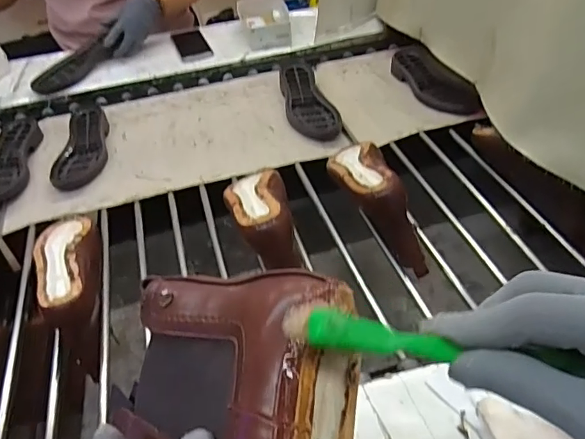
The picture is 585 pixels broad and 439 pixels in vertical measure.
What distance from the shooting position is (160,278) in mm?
282

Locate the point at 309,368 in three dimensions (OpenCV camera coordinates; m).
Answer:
(0.007, 0.061, 0.197)

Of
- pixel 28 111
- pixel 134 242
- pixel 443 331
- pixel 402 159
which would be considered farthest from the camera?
pixel 28 111

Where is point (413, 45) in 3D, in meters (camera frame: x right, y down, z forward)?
(0.271, -0.392, 1.086)

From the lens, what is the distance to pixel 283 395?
190 mm

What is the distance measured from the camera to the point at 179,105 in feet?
3.46

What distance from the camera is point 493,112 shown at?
0.74 metres

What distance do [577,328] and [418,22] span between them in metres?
1.00

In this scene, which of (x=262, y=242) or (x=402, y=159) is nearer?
(x=262, y=242)

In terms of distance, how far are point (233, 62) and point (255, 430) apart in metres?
1.05

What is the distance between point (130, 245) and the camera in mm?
766

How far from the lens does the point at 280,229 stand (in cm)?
58.6

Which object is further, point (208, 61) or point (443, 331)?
point (208, 61)

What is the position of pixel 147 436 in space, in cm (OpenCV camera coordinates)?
(-7.3, 11.0, 24.4)

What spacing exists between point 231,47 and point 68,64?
15.70 inches

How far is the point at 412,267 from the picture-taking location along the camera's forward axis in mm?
670

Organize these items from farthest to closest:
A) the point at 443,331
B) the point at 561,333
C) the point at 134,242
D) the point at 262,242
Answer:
the point at 134,242, the point at 262,242, the point at 443,331, the point at 561,333

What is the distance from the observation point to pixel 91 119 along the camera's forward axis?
3.238 feet

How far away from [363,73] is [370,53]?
0.339 ft

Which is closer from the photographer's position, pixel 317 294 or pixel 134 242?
pixel 317 294

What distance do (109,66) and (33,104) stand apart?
18.9 centimetres

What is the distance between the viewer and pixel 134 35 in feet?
3.82

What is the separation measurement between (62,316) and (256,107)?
603 mm
